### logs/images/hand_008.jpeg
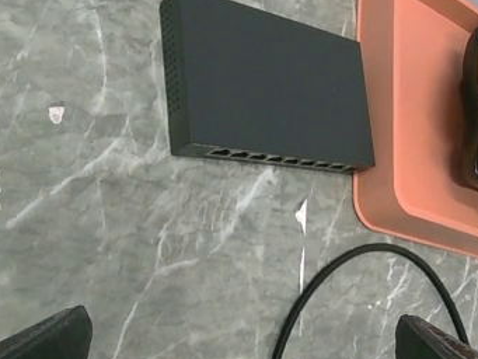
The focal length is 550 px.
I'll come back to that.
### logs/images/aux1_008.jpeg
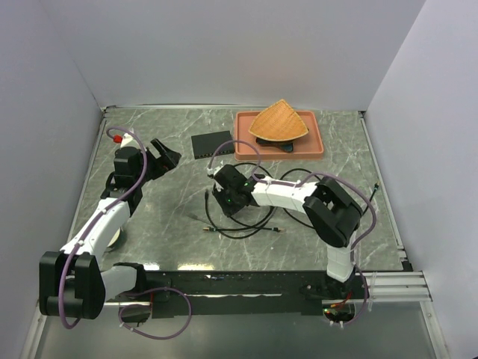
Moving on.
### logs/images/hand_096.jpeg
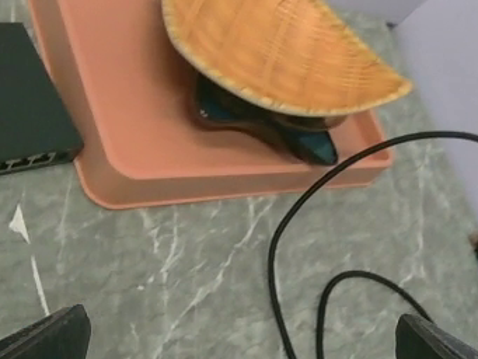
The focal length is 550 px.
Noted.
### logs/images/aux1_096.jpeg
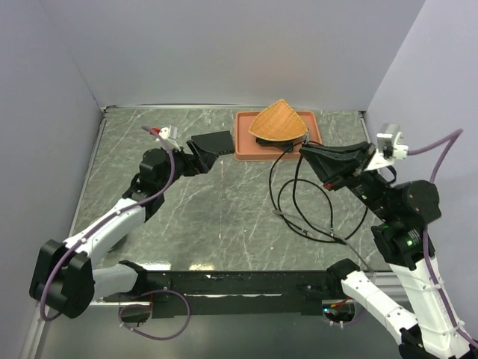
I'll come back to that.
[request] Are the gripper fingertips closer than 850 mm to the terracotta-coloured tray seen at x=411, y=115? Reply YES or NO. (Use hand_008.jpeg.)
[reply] YES
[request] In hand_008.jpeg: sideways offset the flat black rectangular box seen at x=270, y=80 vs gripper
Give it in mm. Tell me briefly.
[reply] Around 9 mm to the right.
